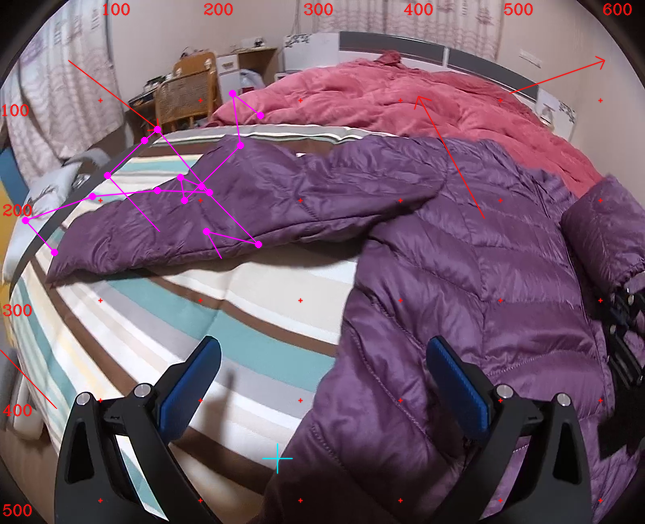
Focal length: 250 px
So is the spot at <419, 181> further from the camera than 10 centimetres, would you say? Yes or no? Yes.
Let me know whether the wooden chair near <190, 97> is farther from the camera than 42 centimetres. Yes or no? Yes.
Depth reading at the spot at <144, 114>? 110.9 centimetres.
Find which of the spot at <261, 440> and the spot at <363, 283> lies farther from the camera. The spot at <363, 283>.
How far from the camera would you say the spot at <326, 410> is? 9.1 centimetres.
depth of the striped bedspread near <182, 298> 16.6 centimetres.
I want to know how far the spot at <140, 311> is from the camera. 15.7 centimetres.
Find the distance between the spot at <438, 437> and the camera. 8.3 centimetres.
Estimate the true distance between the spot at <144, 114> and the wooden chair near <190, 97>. 59.6 centimetres.
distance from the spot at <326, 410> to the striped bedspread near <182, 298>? 13.6 centimetres.
